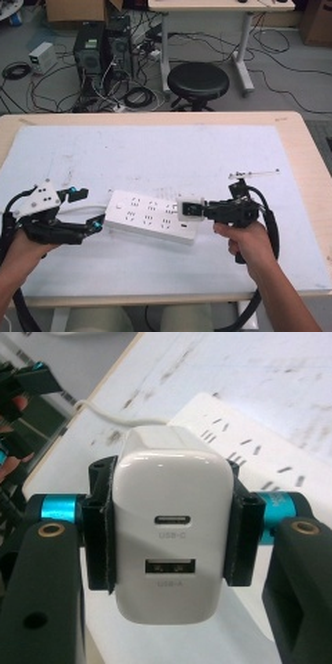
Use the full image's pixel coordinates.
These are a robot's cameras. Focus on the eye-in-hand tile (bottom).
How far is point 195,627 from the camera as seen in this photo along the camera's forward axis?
0.685ft

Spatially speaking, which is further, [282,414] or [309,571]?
[282,414]

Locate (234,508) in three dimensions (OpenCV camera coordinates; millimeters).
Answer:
(20, 3, 89)

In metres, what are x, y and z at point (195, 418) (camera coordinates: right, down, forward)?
(0.026, -0.072, 0.277)

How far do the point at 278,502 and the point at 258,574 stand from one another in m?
0.090

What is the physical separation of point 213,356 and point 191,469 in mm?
336

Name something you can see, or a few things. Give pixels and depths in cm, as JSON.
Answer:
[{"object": "white USB charger", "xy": [170, 522], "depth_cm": 8.6}]

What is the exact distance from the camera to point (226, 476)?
84mm

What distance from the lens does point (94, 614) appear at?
0.888ft

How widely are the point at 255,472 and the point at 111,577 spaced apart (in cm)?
14.5

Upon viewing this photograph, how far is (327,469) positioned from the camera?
0.586 ft

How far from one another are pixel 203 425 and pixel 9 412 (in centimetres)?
19.0

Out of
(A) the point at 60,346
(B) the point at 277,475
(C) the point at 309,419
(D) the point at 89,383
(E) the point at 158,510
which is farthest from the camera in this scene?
(D) the point at 89,383

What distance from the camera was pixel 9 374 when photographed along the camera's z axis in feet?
0.847

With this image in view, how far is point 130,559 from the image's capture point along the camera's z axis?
90 millimetres

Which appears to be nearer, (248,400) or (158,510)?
(158,510)

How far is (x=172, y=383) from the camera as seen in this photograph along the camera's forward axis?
1.313 feet

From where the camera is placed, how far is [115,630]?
0.248 m
